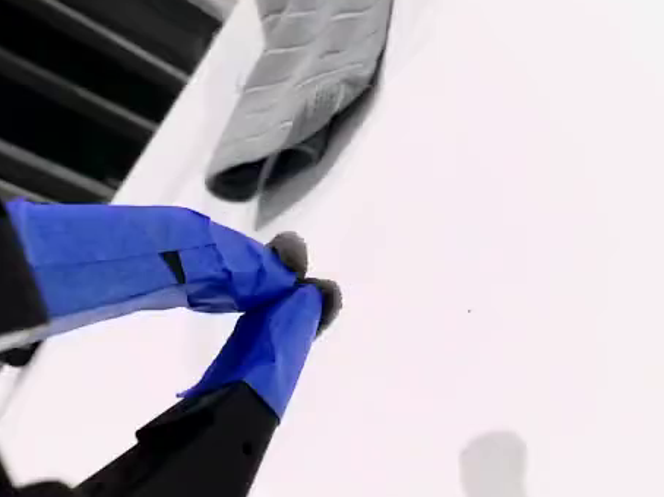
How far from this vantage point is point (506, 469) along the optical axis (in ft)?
0.514

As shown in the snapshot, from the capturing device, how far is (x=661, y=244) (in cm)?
14.6

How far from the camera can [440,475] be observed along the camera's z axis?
171mm

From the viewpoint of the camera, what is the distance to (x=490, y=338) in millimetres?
174

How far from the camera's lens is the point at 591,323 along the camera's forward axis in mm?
153

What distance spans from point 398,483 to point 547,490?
0.048m

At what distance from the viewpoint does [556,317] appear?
16.1 cm

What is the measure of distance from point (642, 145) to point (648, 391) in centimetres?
6.2

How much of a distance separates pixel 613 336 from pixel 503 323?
0.031 meters

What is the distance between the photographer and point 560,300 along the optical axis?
6.36 inches

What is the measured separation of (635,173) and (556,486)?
7.7 centimetres

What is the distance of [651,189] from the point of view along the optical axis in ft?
0.506

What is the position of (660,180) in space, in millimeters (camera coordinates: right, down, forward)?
(78, -16, 153)

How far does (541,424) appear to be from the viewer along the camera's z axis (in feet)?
0.502

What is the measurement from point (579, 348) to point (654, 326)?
0.018 meters

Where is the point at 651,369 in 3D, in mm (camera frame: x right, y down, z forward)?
(67, 25, 137)

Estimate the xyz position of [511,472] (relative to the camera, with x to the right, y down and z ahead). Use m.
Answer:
(0.042, 0.052, 0.155)
